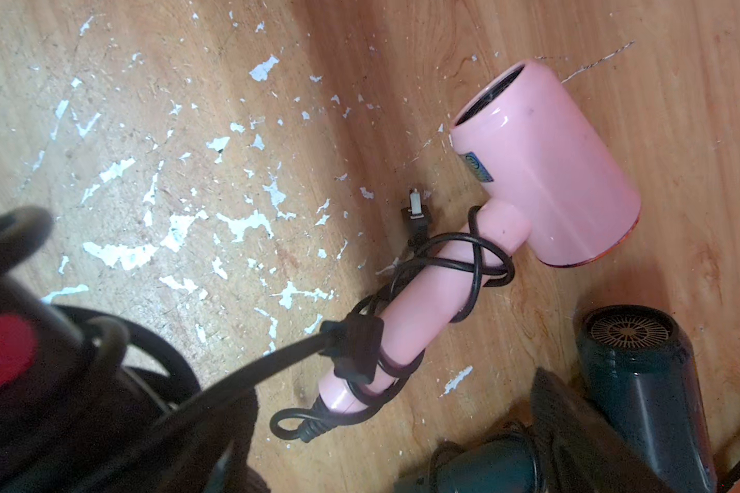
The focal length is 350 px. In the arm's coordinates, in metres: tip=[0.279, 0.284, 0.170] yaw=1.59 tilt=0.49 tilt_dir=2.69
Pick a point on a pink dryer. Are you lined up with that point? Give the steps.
Pink dryer: at (542, 162)
Spot straight below the gripper: (345, 263)
Gap right in the picture ≈ 0.107 m
Gap up in the picture ≈ 0.066 m
Picture right, in the arm's axes = (cos(yaw), sin(yaw)) = (cos(1.59), sin(1.59)) = (-0.019, 1.000)
Picture up, in the arm's axes = (-sin(yaw), cos(yaw)) = (-1.000, -0.019)
Move = gap right × picture right + gap up × picture up = 0.107 × (-0.019, 1.000) + 0.066 × (-1.000, -0.019) = (-0.068, 0.106) m
Goal = tip + move = (0.279, 0.284) + (-0.068, 0.106) = (0.211, 0.390) m
Length of the move = √((-0.068)² + 0.106²) = 0.126 m
Lined up (within 0.02 m)? 0.126 ≥ 0.02, so no
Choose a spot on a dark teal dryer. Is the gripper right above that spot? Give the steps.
Dark teal dryer: at (634, 374)
Spot straight below the gripper: (345, 263)
Gap right in the picture ≈ 0.192 m
Gap up in the picture ≈ -0.068 m
Picture right, in the arm's axes = (cos(yaw), sin(yaw)) = (cos(1.59), sin(1.59)) = (-0.019, 1.000)
Picture up, in the arm's axes = (-sin(yaw), cos(yaw)) = (-1.000, -0.019)
Move = gap right × picture right + gap up × picture up = 0.192 × (-0.019, 1.000) + (-0.068) × (-1.000, -0.019) = (0.064, 0.193) m
Goal = tip + move = (0.279, 0.284) + (0.064, 0.193) = (0.343, 0.477) m
Length of the move = √(0.064² + 0.193²) = 0.203 m
Lined up (within 0.02 m)? 0.203 ≥ 0.02, so no
